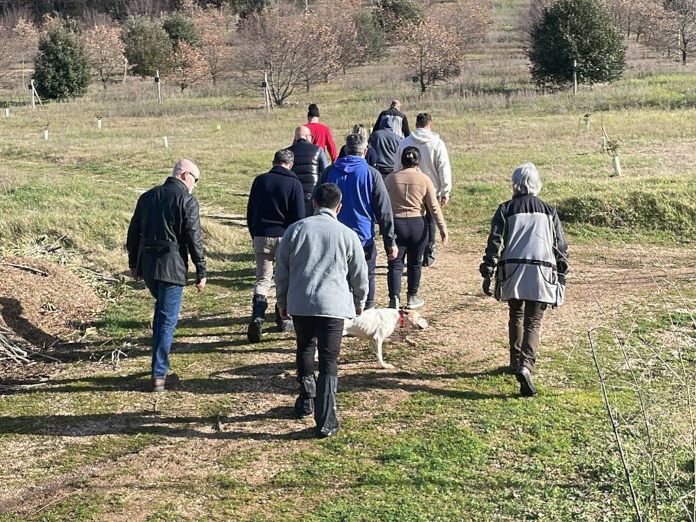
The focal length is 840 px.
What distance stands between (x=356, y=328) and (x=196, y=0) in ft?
214

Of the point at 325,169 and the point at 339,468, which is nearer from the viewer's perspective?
the point at 339,468

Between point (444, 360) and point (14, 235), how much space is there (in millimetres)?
7344

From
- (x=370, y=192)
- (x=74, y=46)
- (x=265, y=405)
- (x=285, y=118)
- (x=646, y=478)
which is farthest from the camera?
(x=74, y=46)

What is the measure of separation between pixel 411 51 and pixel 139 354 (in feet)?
107

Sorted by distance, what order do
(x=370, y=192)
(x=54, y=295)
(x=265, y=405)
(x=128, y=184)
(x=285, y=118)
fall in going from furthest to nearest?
(x=285, y=118), (x=128, y=184), (x=54, y=295), (x=370, y=192), (x=265, y=405)

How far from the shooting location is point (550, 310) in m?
8.44

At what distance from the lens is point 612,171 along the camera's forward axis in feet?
52.1

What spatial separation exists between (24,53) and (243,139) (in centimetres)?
3587

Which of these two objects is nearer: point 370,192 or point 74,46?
point 370,192

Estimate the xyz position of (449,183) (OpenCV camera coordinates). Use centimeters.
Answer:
(113, -87, 935)

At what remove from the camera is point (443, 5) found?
61.8 m

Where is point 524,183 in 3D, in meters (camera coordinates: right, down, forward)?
(1.33, -0.59, 6.33)

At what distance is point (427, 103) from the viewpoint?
30305 mm

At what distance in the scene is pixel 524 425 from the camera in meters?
5.71

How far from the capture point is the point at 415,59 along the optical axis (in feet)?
124

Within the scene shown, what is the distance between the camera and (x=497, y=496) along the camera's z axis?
4.80 m

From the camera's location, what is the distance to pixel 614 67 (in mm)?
31481

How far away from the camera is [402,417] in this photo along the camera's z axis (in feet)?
19.5

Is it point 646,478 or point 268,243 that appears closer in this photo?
point 646,478

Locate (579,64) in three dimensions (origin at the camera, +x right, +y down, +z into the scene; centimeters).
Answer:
(855, -724, 3087)

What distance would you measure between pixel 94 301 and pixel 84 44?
1595 inches

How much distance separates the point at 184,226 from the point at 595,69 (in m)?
27.7
